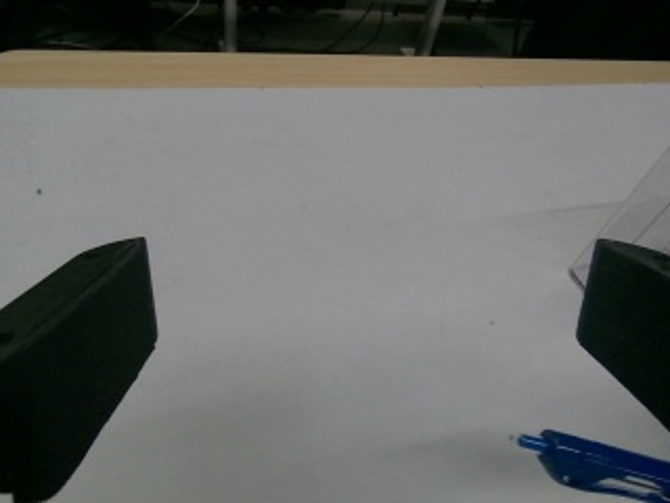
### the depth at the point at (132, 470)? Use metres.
0.165

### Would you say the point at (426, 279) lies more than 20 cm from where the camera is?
Yes.

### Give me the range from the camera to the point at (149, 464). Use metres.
0.167

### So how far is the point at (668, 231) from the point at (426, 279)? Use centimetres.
11.6

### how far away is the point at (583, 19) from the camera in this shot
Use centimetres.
119.2

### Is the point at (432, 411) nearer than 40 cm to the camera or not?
Yes.

